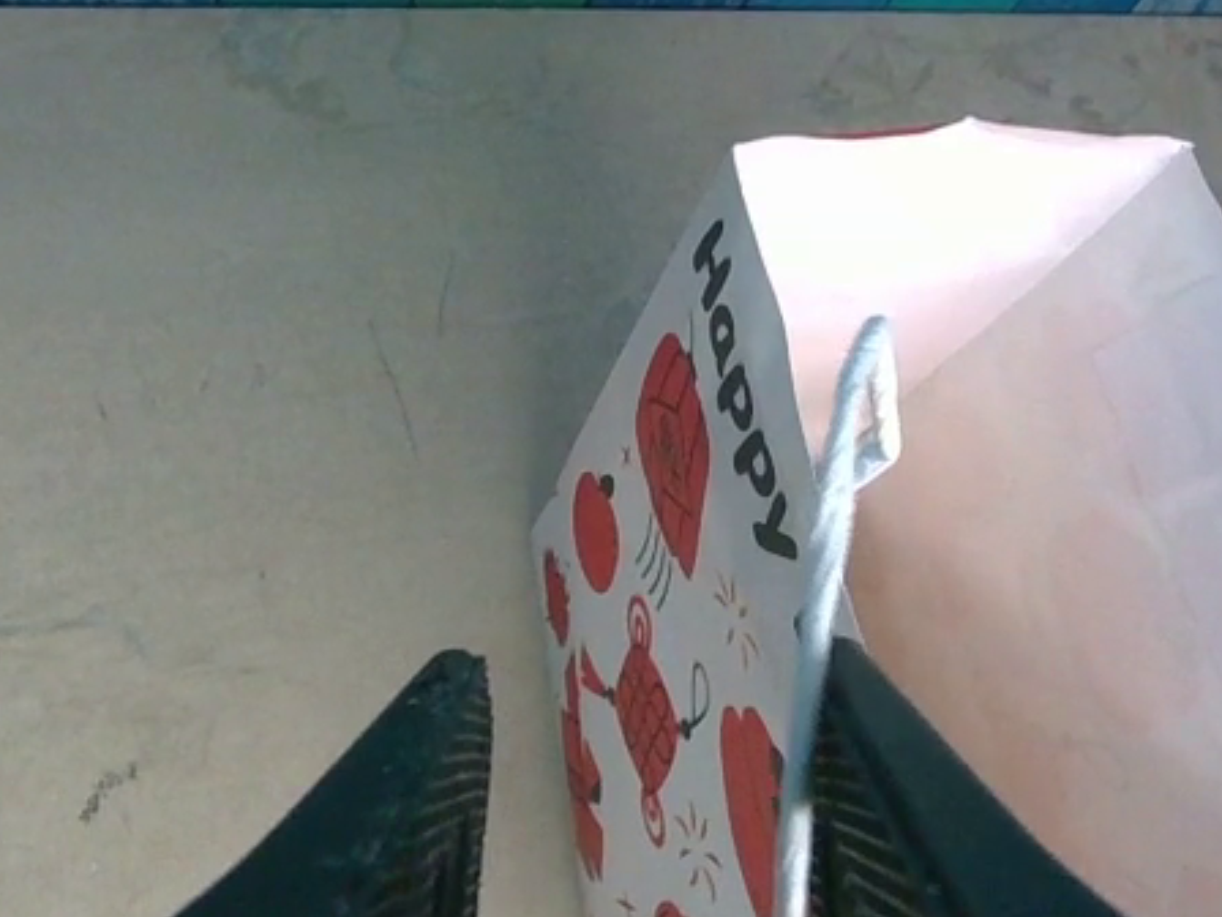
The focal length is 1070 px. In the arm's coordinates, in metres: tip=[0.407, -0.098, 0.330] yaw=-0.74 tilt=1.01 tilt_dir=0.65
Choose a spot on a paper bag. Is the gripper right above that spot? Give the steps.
Paper bag: at (1141, 601)
Where the gripper would land: (396, 870)
Gap right in the image ≈ 0.157 m
Gap up in the image ≈ 0.051 m
Image right, in the arm's axes = (cos(yaw), sin(yaw)) = (cos(-0.74), sin(-0.74)) = (0.738, -0.674)
Image up, in the arm's axes = (-sin(yaw), cos(yaw)) = (0.674, 0.738)
Move = gap right * image right + gap up * image up = 0.157 * (0.738, -0.674) + 0.051 * (0.674, 0.738) = (0.150, -0.068) m
Goal = tip + move = (0.407, -0.098) + (0.150, -0.068) = (0.557, -0.166) m
Length of the move = sqrt(0.150^2 + (-0.068)^2) = 0.165 m
Lined up (within 0.02 m)? 0.165 >= 0.02, so no
